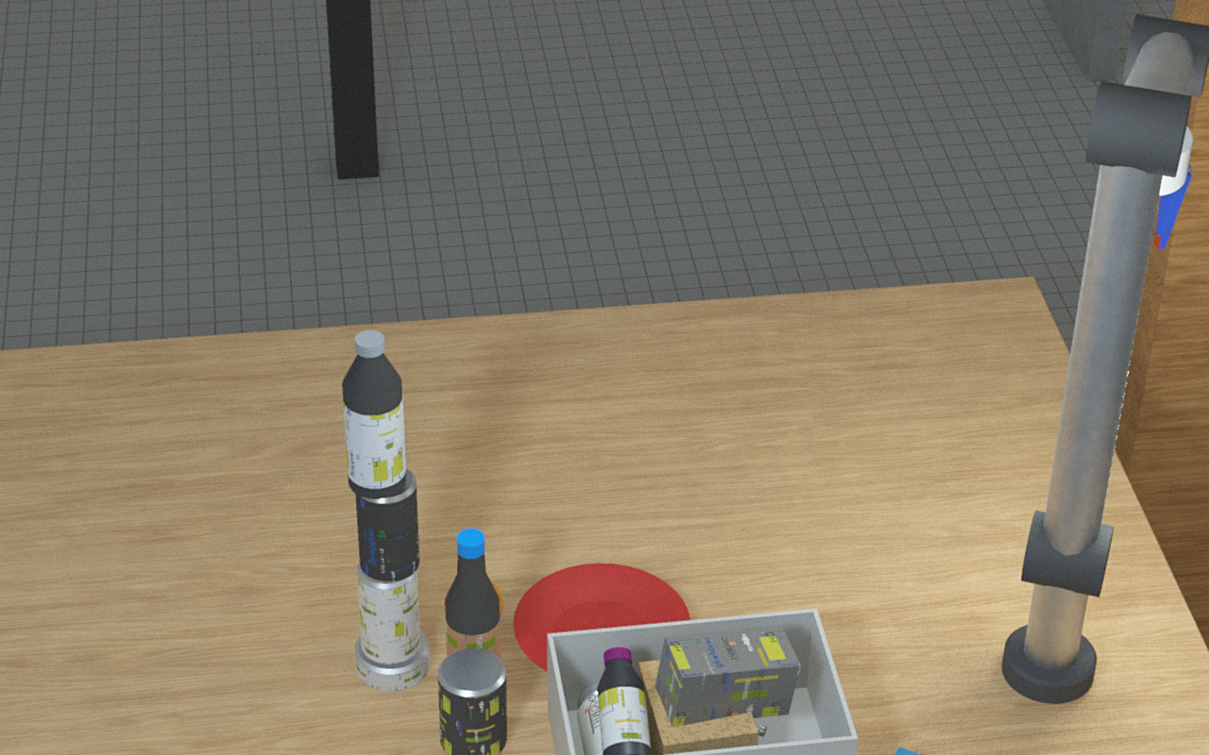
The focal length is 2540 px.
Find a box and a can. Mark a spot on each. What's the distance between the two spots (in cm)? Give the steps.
Box: at (726, 675), depth ≈ 266.3 cm
Can: at (388, 618), depth ≈ 279.6 cm
Gap in the image plane ≈ 36.9 cm
Depth gap = 279.6 - 266.3 = 13.3 cm
Straight-line distance = sqrt(gap in the image plane^2 + depth gap^2) = sqrt(36.9^2 + 13.3^2) = 39.2 cm
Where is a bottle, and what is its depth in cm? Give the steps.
Location: (622, 706)
Edge pixels: (598, 704), (645, 699)
Size in the image = sqrt((645 - 598)^2 + (704 - 699)^2) = 47 px
Real size ≈ 5.0 cm
Depth = focal length * real size / size in the image = 2540 * 5.0 / 47 = 270.2 cm
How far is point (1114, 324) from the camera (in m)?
2.549
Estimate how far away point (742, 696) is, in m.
2.691
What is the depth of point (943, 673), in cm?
289.5
